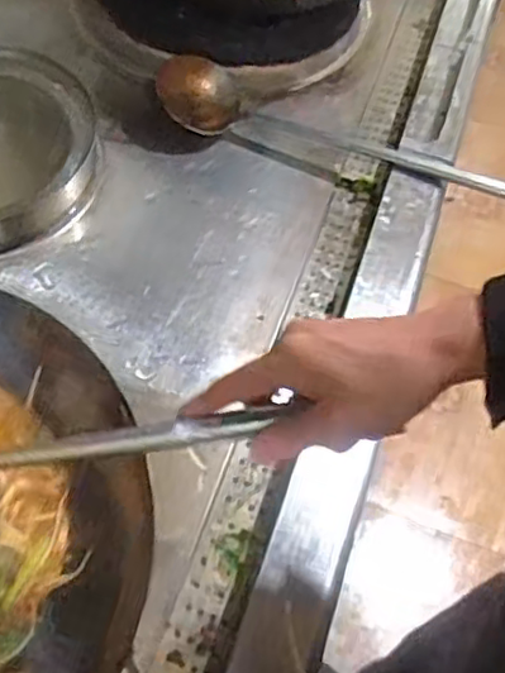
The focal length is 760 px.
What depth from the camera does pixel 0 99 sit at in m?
0.93

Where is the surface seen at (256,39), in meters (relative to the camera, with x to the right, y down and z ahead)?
(0.006, -0.415, 1.031)

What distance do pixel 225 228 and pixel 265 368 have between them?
477mm

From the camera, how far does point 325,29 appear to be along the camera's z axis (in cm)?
104.1

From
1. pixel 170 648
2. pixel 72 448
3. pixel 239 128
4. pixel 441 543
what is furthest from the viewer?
pixel 441 543

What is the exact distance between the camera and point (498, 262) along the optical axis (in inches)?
68.43

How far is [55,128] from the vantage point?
973 millimetres

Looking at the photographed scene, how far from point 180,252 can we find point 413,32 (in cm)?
54.7

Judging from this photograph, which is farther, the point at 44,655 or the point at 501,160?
the point at 501,160

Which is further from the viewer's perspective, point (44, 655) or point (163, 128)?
point (163, 128)

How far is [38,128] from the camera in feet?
3.17

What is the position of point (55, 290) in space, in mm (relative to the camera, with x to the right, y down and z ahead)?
(-217, -51, 817)

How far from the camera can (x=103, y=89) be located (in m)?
1.04

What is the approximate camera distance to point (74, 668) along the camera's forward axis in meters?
0.50

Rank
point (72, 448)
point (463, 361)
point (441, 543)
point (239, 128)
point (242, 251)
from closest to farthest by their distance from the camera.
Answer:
point (463, 361), point (72, 448), point (242, 251), point (239, 128), point (441, 543)

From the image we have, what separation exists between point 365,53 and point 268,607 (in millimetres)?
780

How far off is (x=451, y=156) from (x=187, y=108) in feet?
1.11

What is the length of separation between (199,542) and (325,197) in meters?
0.45

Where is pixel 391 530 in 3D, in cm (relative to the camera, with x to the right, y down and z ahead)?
(25.9, 36.3, 153.4)

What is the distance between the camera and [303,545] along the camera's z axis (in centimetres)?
69.0

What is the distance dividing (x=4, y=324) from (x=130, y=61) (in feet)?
1.77

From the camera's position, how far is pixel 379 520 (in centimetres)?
154.0

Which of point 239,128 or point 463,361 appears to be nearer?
point 463,361
